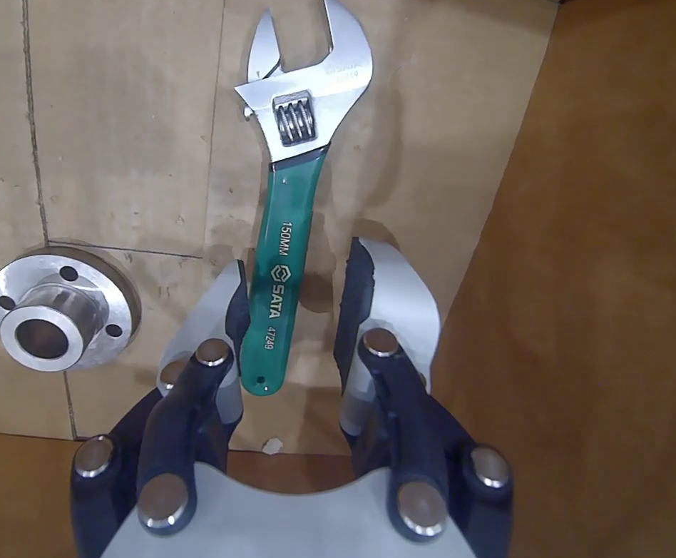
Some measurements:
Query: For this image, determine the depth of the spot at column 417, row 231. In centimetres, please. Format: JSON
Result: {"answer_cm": 14.4}
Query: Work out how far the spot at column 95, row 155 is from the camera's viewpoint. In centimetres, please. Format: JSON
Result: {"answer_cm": 11.0}
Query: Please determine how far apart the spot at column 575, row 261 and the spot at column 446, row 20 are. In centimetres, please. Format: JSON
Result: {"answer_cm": 8.8}
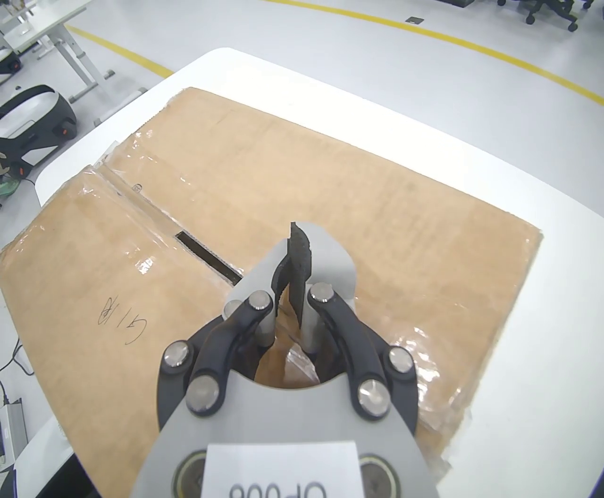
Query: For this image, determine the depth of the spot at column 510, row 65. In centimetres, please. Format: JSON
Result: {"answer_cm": 127.5}
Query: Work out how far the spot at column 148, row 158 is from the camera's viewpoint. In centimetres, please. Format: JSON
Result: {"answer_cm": 18.3}
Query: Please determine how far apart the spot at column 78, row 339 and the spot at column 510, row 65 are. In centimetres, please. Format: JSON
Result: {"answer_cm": 227.4}
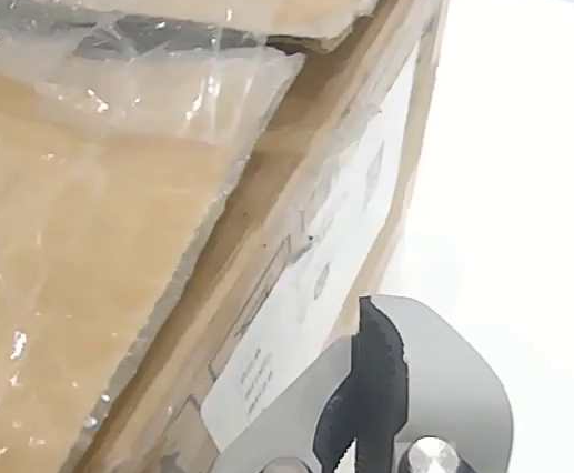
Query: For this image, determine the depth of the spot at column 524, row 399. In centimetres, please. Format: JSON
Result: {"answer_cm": 23.9}
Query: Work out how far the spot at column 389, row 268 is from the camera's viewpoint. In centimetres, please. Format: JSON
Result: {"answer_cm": 29.0}
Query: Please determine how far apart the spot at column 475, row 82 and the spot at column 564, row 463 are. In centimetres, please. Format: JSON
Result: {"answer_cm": 26.3}
